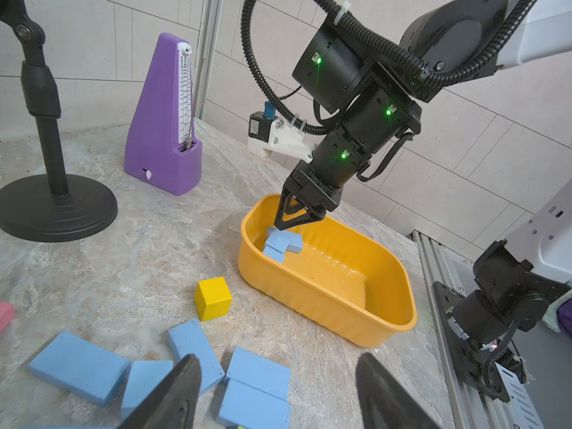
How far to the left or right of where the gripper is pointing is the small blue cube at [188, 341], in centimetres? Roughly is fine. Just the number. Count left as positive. +8
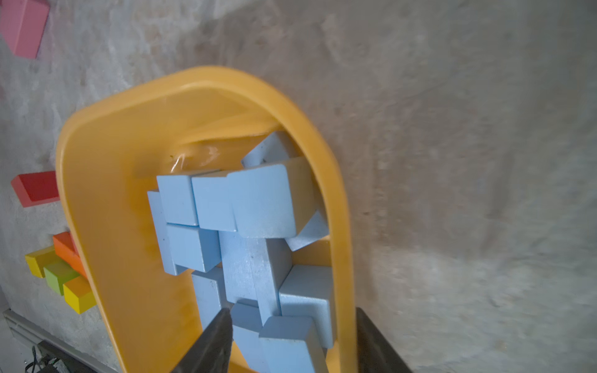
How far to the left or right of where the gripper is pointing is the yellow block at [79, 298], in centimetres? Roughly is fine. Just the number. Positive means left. +26
